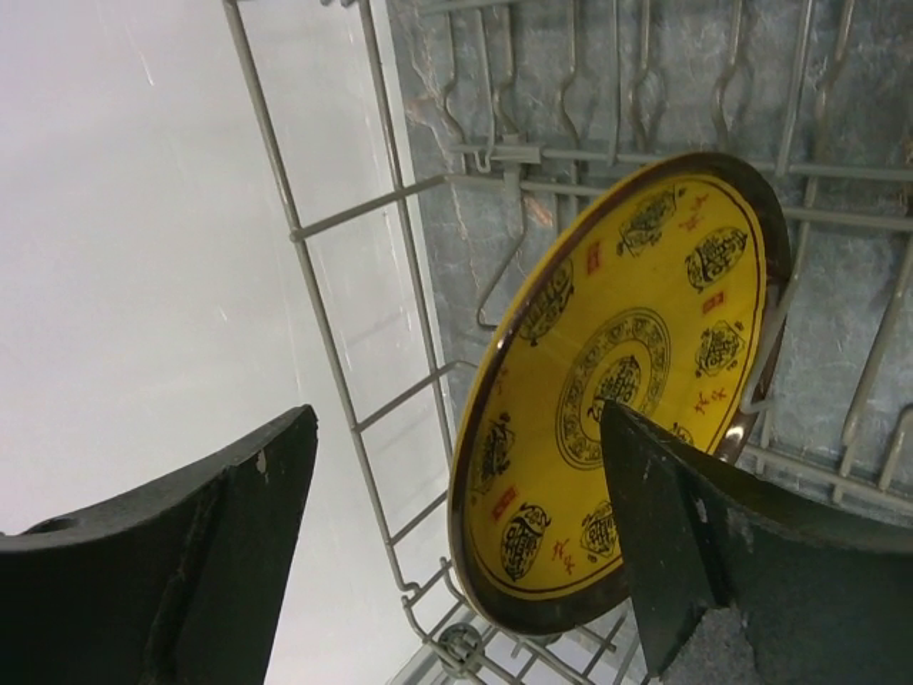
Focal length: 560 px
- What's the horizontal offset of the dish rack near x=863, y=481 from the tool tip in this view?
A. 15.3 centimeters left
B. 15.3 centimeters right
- B.
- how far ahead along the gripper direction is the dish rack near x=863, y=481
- 1.2 centimeters
